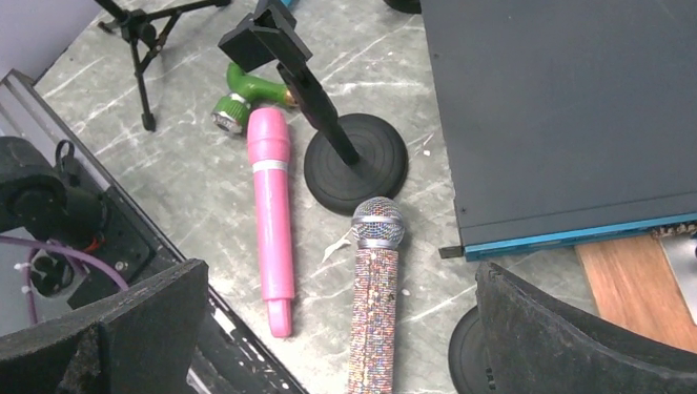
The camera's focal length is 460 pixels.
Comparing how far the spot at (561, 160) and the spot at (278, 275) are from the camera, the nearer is the spot at (561, 160).
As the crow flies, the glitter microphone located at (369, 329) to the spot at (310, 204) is 15.4 centimetres.
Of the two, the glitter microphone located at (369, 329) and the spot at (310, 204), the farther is the spot at (310, 204).
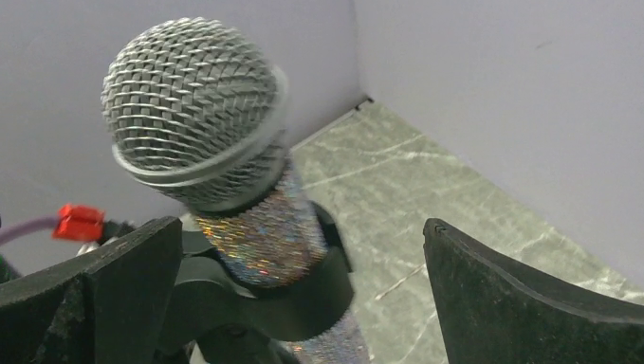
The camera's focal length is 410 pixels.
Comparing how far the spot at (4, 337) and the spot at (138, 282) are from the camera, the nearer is the spot at (4, 337).
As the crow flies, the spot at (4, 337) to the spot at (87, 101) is 50.0 centimetres.
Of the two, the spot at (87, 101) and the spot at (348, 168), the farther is the spot at (348, 168).
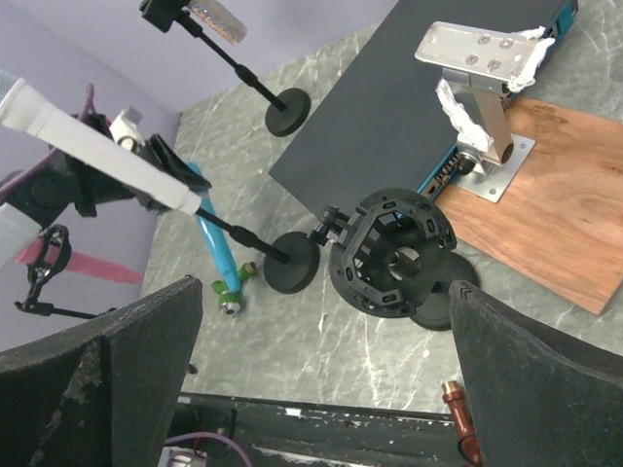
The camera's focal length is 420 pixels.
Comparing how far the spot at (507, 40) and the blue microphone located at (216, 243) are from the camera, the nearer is the spot at (507, 40).
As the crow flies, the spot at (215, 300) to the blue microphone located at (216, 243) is 15.5 centimetres.
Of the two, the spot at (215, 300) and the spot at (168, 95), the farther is the spot at (168, 95).
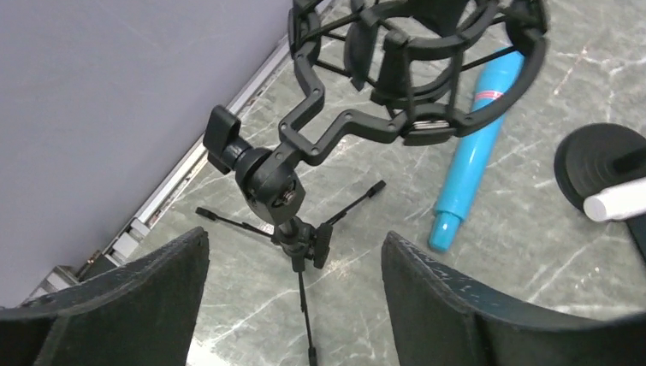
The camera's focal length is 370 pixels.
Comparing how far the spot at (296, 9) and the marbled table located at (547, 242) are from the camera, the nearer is the spot at (296, 9).
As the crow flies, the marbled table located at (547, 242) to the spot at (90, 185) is 46.2 centimetres.
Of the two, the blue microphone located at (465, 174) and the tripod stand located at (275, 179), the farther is the blue microphone.
